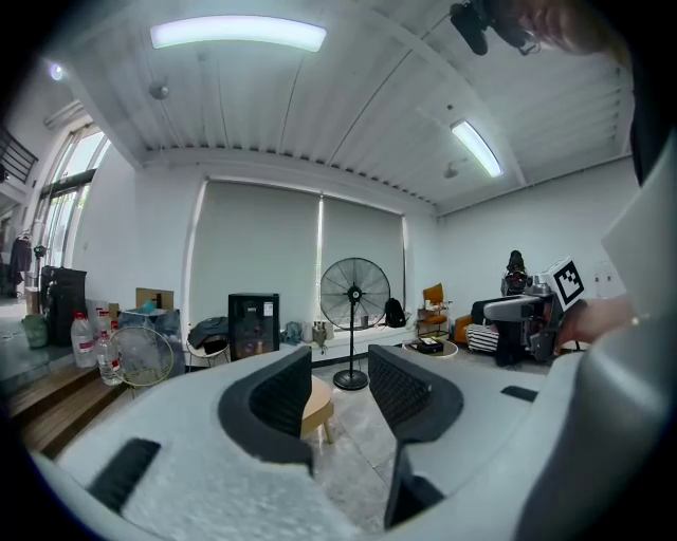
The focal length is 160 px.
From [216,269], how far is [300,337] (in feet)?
4.67

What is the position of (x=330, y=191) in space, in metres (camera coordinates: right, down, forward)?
(-0.119, -1.242, 2.410)

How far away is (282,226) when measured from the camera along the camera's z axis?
2.22 m

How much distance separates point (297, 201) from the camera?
233.5 cm

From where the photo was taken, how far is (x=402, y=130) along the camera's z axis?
1475 millimetres

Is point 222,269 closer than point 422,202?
Yes

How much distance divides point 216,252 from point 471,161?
385.6cm

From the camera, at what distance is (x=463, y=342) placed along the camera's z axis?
84.39 inches

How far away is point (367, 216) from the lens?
2842 millimetres

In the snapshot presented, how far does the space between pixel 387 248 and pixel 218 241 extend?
2.79 metres

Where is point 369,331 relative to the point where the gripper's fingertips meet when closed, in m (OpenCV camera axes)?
(0.510, 0.968, 2.381)

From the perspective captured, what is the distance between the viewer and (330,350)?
6.802 feet

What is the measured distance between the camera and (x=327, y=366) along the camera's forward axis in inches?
79.53

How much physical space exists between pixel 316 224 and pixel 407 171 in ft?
5.66

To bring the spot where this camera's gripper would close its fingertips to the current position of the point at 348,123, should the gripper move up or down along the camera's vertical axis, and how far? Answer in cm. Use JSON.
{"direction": "up", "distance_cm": 173.4}

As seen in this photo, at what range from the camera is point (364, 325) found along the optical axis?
8.594 ft

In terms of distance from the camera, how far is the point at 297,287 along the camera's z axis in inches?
88.19

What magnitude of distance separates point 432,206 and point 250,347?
13.406 feet

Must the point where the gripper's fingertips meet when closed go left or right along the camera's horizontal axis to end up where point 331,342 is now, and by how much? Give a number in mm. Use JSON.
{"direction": "left", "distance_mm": 96}

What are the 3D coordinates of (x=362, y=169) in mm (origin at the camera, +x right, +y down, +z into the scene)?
(388, -1597, 2301)

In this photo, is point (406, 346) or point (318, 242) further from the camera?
point (318, 242)

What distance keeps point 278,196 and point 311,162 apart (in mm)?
716

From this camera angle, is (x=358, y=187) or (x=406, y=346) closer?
(x=406, y=346)

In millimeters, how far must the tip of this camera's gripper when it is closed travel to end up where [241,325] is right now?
1253

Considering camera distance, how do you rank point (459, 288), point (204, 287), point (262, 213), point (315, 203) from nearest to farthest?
point (204, 287) < point (262, 213) < point (315, 203) < point (459, 288)

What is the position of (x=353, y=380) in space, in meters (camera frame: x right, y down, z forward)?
(0.182, 1.290, 1.613)

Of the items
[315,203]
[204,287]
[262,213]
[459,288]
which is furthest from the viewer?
[459,288]
